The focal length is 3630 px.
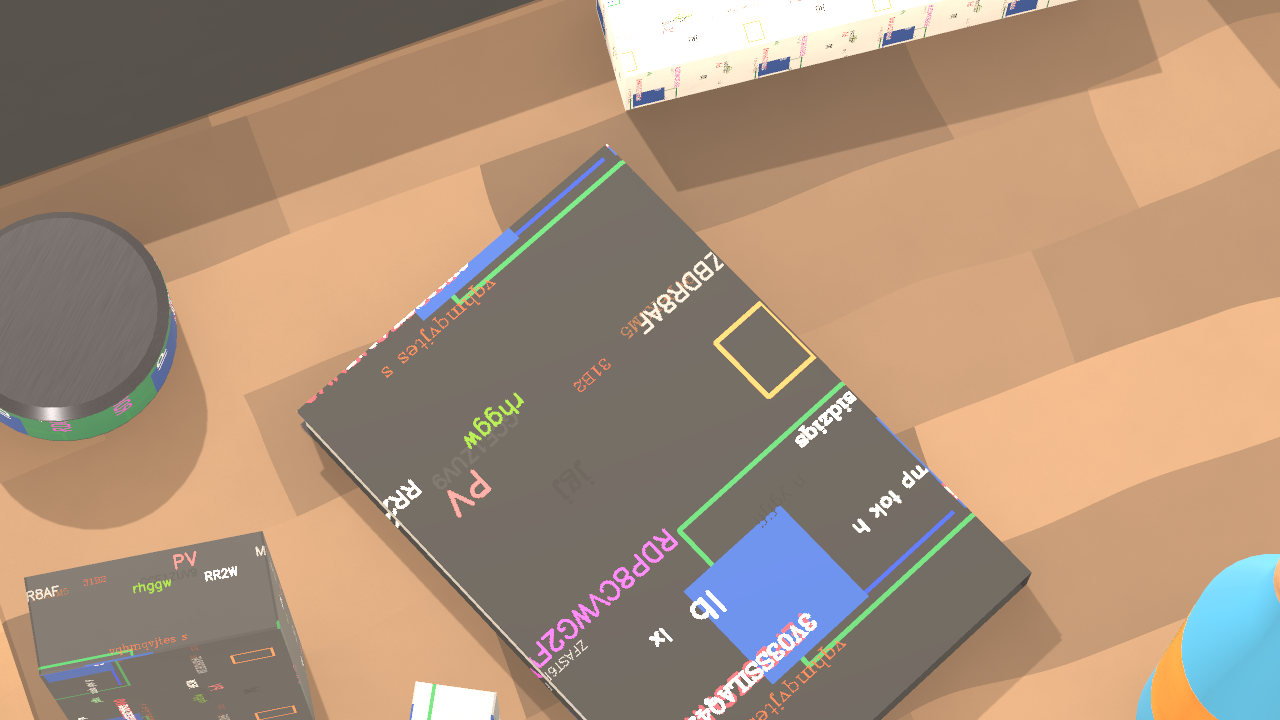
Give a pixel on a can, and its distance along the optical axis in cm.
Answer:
[79, 326], 139.1 cm

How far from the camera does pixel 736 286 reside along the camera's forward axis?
1.416 meters

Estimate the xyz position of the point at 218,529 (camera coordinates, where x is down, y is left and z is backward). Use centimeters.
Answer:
(6.5, 16.3, -140.3)

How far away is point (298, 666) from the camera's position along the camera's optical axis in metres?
1.316

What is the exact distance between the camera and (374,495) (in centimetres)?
140.3

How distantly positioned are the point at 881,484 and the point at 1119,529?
0.315 ft

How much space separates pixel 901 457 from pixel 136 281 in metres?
0.302

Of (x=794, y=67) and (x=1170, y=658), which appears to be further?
(x=794, y=67)

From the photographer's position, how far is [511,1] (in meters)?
1.799

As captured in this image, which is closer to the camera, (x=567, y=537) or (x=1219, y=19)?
(x=567, y=537)

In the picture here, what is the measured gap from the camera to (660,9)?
143.2cm

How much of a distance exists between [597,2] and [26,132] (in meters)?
0.386

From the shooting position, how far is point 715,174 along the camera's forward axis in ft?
4.758

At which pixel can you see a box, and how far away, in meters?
(171,636), 1.218 meters

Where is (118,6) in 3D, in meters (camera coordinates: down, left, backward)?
(-0.160, 0.235, -1.640)

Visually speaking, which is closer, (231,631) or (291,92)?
(231,631)

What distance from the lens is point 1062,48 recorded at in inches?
57.81

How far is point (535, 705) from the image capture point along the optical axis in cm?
138.3

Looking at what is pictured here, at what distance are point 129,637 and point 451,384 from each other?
22.5 centimetres
